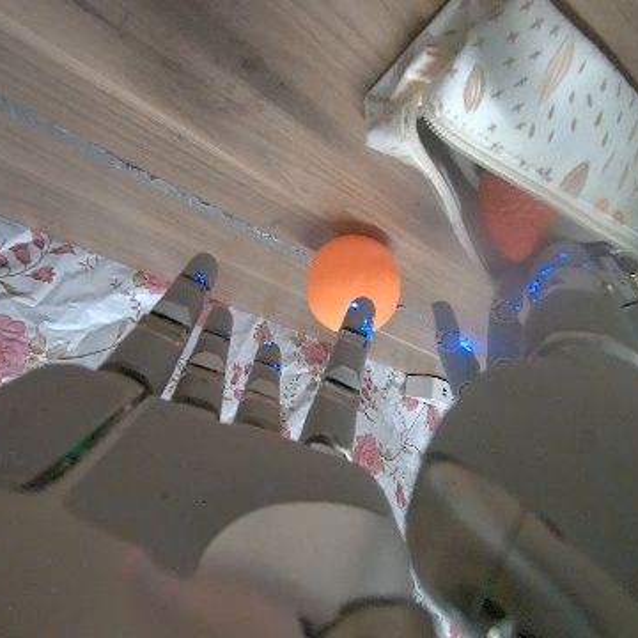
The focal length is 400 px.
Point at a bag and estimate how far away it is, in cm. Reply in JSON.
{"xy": [502, 96], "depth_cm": 13.3}
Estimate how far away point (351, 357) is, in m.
0.135
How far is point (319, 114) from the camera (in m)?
0.201
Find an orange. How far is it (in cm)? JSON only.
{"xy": [353, 272], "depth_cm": 28.8}
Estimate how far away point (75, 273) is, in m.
0.496
